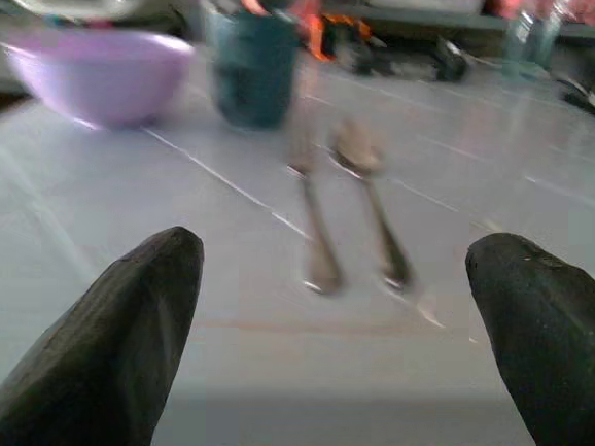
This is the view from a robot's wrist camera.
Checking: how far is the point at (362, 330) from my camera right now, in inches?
7.2 inches

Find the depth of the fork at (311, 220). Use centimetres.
25.5 centimetres

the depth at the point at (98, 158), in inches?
11.9 inches

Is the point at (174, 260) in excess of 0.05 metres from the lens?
Yes

